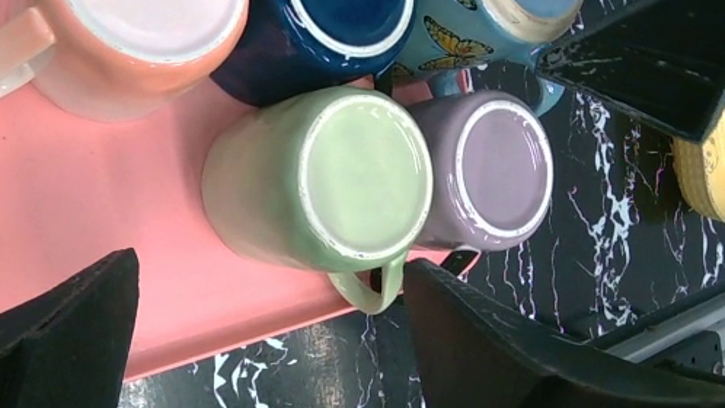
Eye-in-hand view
If the mauve mug at (488, 143) slid a bit leftward in the camera's view, would the room between it and the gripper become larger or smaller?
Answer: smaller
Is the claim 'the pink tray at (57, 188) is not on the right side of the photo' correct?
Answer: yes
If each half of the frame held a separate inventory, which half's inventory, left or right, would be missing the pink tray at (57, 188)?
Answer: right
